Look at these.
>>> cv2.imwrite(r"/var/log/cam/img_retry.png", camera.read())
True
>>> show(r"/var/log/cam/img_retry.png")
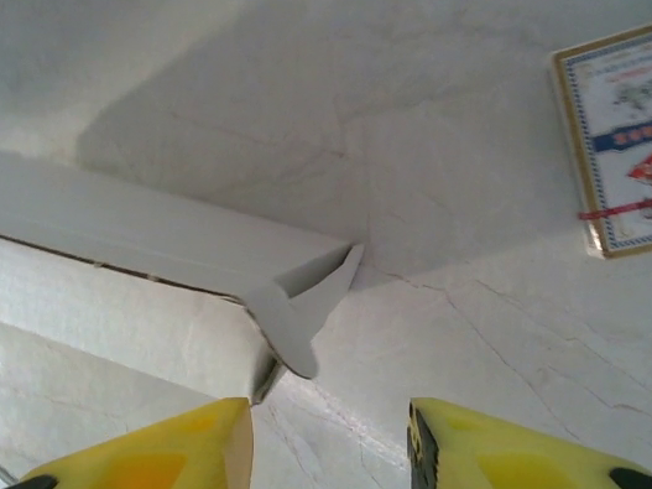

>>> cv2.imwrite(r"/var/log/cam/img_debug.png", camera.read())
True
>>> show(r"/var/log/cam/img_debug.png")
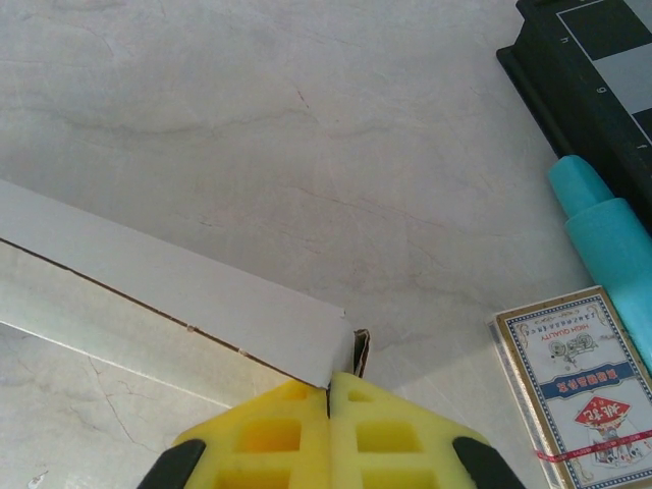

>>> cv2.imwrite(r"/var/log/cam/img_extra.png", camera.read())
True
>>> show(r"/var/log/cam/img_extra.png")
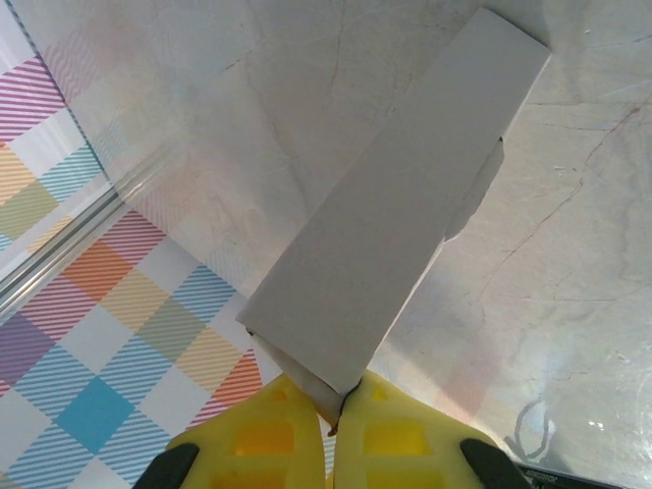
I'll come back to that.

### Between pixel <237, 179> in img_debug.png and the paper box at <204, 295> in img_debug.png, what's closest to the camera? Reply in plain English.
Between pixel <237, 179> in img_debug.png and the paper box at <204, 295> in img_debug.png, the one more in the foreground is the paper box at <204, 295> in img_debug.png.

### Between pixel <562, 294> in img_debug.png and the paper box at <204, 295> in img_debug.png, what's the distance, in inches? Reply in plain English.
The straight-line distance between pixel <562, 294> in img_debug.png and the paper box at <204, 295> in img_debug.png is 8.2 inches.

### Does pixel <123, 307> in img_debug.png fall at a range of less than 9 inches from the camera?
yes

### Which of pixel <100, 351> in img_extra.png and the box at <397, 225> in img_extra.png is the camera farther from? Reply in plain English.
Looking at pixel <100, 351> in img_extra.png and the box at <397, 225> in img_extra.png, the one further back is pixel <100, 351> in img_extra.png.

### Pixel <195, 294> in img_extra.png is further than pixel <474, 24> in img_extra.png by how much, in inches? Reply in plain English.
The additional distance from the camera to pixel <195, 294> in img_extra.png, beyond pixel <474, 24> in img_extra.png, is 24.4 inches.

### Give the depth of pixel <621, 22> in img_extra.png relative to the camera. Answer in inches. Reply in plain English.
The range from the camera to pixel <621, 22> in img_extra.png is 4.5 inches.

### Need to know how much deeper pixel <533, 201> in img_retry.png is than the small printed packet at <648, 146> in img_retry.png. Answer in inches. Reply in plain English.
From the viewpoint, pixel <533, 201> in img_retry.png is farther than the small printed packet at <648, 146> in img_retry.png by approximately 1.2 inches.

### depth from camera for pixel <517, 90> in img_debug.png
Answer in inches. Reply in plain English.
Pixel <517, 90> in img_debug.png is at a depth of 10.8 inches.

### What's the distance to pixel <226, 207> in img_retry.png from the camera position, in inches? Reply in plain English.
The camera is separated from pixel <226, 207> in img_retry.png by 10.1 inches.

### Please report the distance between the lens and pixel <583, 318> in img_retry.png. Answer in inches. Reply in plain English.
In camera coordinates, pixel <583, 318> in img_retry.png has a depth of 8.6 inches.

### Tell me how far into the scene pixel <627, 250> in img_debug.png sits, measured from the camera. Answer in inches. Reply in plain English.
Measured from the camera, pixel <627, 250> in img_debug.png is 7.9 inches away.

